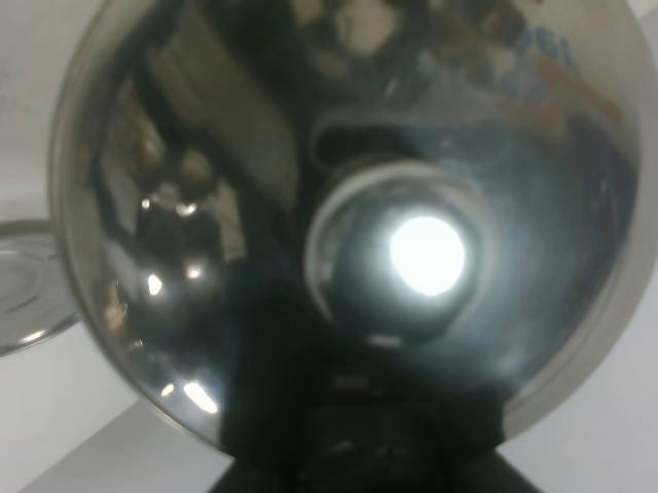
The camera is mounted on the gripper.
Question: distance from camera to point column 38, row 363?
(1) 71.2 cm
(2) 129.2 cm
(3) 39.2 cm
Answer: 3

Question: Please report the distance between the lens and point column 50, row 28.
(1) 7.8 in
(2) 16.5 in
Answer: 1

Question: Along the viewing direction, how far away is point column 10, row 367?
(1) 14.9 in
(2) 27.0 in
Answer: 1

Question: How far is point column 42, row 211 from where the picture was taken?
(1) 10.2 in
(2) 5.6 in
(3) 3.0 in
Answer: 1

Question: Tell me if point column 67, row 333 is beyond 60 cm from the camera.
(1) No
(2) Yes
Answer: 1

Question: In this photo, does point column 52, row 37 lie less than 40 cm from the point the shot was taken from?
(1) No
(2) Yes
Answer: 2

